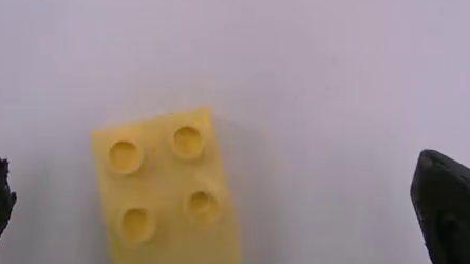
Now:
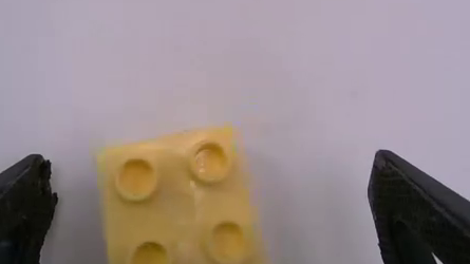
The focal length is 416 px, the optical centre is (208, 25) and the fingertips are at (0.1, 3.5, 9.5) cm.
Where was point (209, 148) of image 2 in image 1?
[187, 130]
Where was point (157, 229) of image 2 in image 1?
[142, 198]
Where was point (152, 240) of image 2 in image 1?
[138, 207]
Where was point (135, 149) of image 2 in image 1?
[123, 132]
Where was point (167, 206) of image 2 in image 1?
[150, 179]
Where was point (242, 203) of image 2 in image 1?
[215, 176]
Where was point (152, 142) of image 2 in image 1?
[138, 126]
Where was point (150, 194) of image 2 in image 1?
[136, 170]
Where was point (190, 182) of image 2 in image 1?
[170, 159]
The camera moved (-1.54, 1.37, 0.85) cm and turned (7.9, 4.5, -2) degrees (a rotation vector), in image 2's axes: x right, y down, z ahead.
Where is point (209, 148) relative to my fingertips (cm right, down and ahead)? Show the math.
Match in image 1: (187, 130)
Lens distortion: small
Without the rotation = (187, 130) rotated by (-7.9, -4.5, 2) degrees = (147, 193)
Disparity in x = 147 - 209 = -62 px
Pixels from centre = 147 - 208 = -61 px
Depth = (focal length * move right - pixels from centre * move ahead) / disparity = (416 * (-1.54) - (-61) * 0.85) / (-62) = (-640.64 - (-51.85)) / (-62) = -588.79 / (-62) = 9.5 cm
Right of the camera = (x - centre x) * depth / focal length = (209 - 208) * 9.5 / 416 = 0.0 cm
Down from the camera = (y - centre y) * depth / focal length = (148 - 25) * 9.5 / 416 = 2.8 cm
Offset = (right, down, depth) - fingertips = (0.0, 2.8, 9.5) - (0.1, 3.5, 9.5) = (-0.1, -0.7, 0.0) cm
Between the fingers? yes
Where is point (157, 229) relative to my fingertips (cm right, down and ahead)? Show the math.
Match in image 1: (142, 198)
Lens distortion: small
Without the rotation = (142, 198) rotated by (-7.9, -4.5, 2) degrees = (94, 270)
Disparity in x = 94 - 157 = -63 px
Pixels from centre = 94 - 208 = -114 px
Depth = (focal length * move right - pixels from centre * move ahead) / disparity = (416 * (-1.54) - (-114) * 0.85) / (-63) = (-640.64 - (-96.9)) / (-63) = -543.74 / (-63) = 8.6 cm
Right of the camera = (x - centre x) * depth / focal length = (157 - 208) * 8.6 / 416 = -1.1 cm
Down from the camera = (y - centre y) * depth / focal length = (229 - 25) * 8.6 / 416 = 4.2 cm
Offset = (right, down, depth) - fingertips = (-1.1, 4.2, 8.6) - (0.1, 3.5, 9.5) = (-1.2, 0.7, -0.9) cm
Between the fingers? yes
